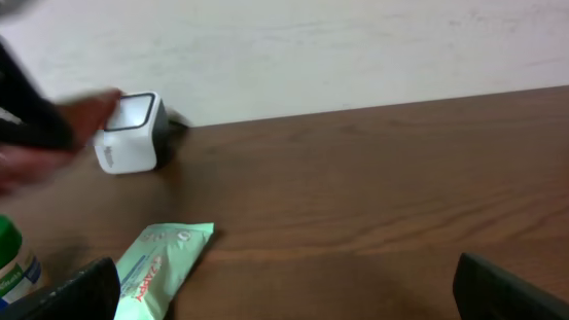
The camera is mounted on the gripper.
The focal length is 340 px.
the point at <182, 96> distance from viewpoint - 23.1 in
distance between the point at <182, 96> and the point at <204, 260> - 13.8 in
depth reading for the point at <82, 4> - 20.2 in
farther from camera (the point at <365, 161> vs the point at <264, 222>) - the point at <365, 161>
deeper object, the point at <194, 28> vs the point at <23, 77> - the point at <194, 28>
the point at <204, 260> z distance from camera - 12.8 in
